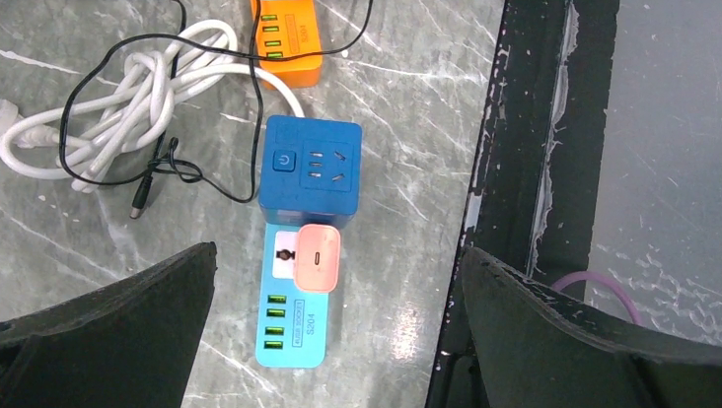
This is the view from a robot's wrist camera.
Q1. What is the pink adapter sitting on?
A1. The light-blue power strip

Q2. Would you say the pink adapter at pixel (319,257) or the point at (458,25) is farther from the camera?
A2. The point at (458,25).

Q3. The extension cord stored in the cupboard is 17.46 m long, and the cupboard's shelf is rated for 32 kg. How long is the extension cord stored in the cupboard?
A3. The extension cord in the cupboard is 17.46 m long.

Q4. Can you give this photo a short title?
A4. Power sockets and cables on marbled surface

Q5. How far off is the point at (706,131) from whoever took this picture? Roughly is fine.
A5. Approx. 42 cm.

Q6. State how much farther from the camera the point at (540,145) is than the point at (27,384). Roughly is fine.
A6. Approx. 32 cm.

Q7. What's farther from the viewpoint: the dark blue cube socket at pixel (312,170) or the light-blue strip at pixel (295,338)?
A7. The light-blue strip.

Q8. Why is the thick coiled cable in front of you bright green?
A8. The thick coiled cable is actually white, not green.

